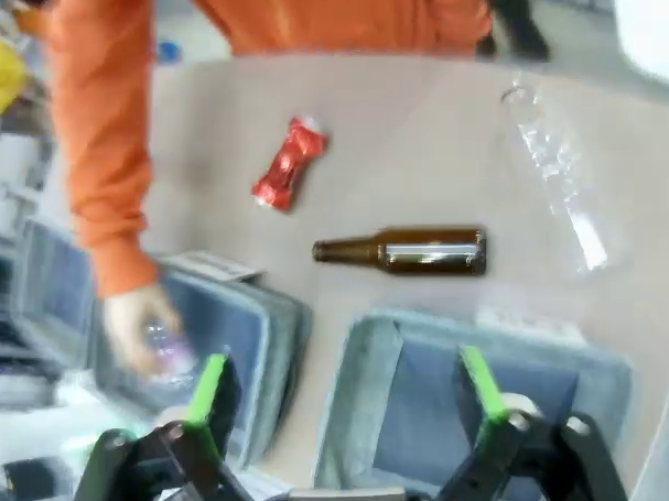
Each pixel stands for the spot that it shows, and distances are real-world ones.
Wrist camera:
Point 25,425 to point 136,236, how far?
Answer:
59.3 cm
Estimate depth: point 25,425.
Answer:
59.1 cm
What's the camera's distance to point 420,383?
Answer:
41.5 cm
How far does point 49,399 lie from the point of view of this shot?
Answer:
176.1 cm
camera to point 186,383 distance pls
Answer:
51.8 cm
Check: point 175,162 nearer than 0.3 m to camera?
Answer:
No
